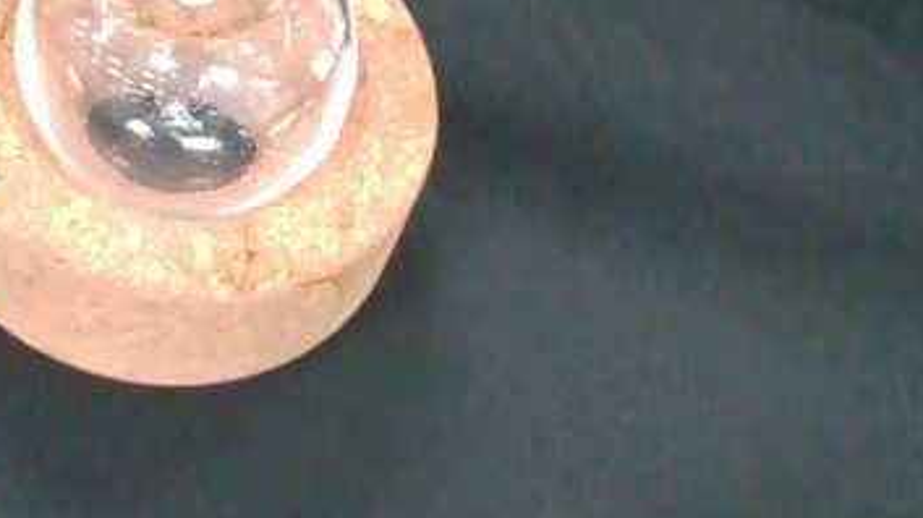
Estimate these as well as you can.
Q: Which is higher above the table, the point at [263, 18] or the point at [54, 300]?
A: the point at [263, 18]
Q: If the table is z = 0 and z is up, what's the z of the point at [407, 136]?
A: roughly 3.0cm
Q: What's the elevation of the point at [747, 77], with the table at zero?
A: roughly 0.0cm
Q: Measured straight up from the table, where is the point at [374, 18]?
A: roughly 3.0cm
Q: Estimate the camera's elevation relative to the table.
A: roughly 22.3cm
